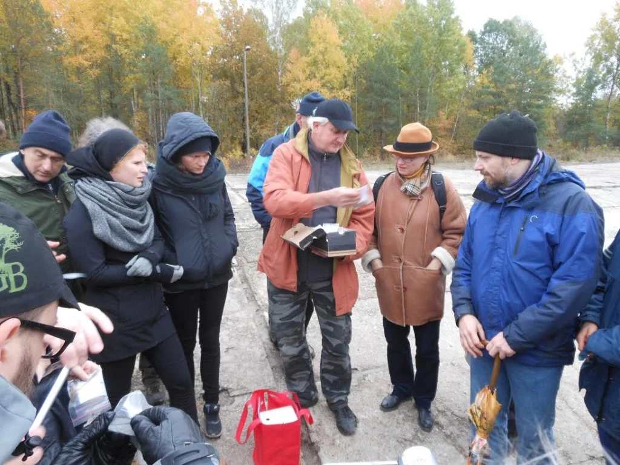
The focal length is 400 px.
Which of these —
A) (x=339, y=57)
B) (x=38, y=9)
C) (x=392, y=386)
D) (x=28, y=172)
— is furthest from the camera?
(x=339, y=57)

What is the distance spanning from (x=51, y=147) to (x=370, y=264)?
2.06 meters

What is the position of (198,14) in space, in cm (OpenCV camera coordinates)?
(-867, -1689, 3080)

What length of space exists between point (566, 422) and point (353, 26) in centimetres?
3403

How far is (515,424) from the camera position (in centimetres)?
228

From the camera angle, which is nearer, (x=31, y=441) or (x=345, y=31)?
(x=31, y=441)

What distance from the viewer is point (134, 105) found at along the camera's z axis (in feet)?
99.4

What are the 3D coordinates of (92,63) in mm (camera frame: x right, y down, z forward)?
(-15358, -11897, 28000)

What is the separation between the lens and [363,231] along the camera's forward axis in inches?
98.0

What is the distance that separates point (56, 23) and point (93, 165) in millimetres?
31782

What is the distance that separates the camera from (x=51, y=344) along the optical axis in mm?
1078

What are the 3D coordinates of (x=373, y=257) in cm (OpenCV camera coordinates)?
(42, 17, 261)

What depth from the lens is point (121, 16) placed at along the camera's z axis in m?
28.0

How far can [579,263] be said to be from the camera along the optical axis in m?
1.71

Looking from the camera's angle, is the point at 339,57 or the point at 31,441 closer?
the point at 31,441

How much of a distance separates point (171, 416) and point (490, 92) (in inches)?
1374

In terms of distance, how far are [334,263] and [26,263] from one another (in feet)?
6.02

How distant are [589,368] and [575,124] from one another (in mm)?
37824

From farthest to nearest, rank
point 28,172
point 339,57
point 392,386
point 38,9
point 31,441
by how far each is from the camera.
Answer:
point 339,57 > point 38,9 > point 392,386 > point 28,172 > point 31,441

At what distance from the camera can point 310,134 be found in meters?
2.54

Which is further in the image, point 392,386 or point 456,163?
point 456,163

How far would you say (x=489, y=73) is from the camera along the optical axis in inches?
1235

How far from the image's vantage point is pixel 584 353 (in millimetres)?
1802
